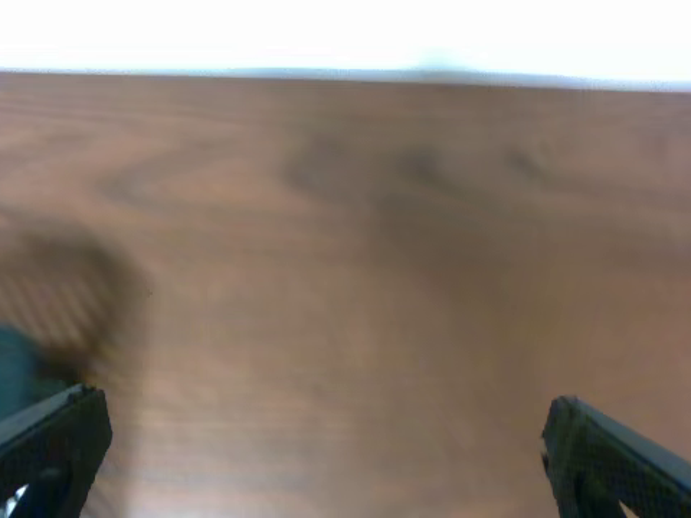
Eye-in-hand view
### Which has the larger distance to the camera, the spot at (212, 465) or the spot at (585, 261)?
the spot at (585, 261)

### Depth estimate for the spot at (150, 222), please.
0.333 meters

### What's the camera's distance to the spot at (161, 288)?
0.319 meters

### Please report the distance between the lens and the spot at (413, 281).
0.331 meters

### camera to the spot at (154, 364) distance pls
0.304 meters

